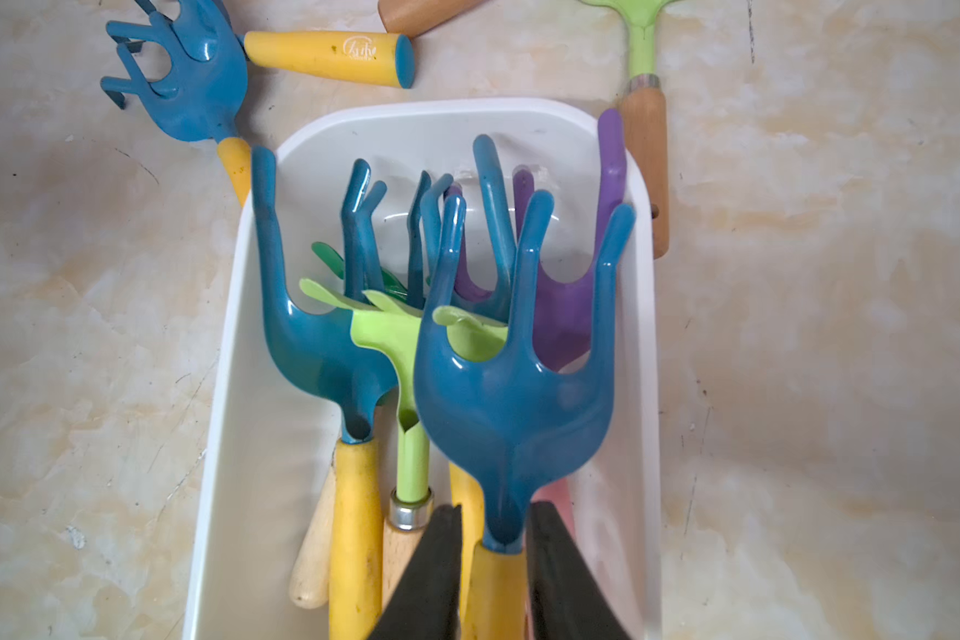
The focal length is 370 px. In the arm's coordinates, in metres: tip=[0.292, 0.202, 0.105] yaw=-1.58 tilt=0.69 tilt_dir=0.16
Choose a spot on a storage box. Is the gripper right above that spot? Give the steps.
Storage box: pixel (415, 114)
Spot straight below the gripper: (492, 531)
Offset right in the image: about -0.037 m
Offset up in the image: about 0.142 m
Image right, in the arm's axes = (cos(yaw), sin(yaw)) = (cos(-1.58), sin(-1.58)) = (-0.009, -1.000)
Image up, in the arm's axes = (-sin(yaw), cos(yaw)) = (1.000, -0.009)
Move = offset right * image right + offset up * image up = -0.037 * (-0.009, -1.000) + 0.142 * (1.000, -0.009) = (0.142, 0.036) m
New position = tip + move = (0.292, 0.202) + (0.142, 0.036) = (0.434, 0.238) m
Distance to move = sqrt(0.142^2 + 0.036^2) = 0.146 m
Lined up (within 0.02 m)? 0.146 >= 0.02, so no
